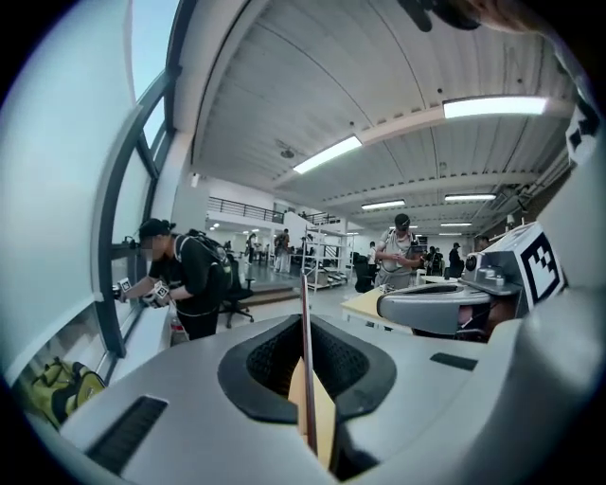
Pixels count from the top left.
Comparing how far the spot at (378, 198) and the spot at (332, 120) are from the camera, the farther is the spot at (378, 198).
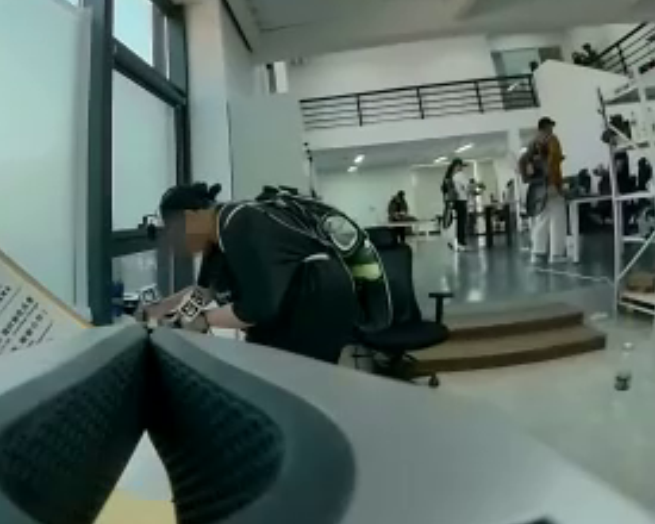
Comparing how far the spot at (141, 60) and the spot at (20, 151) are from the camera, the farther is the spot at (141, 60).
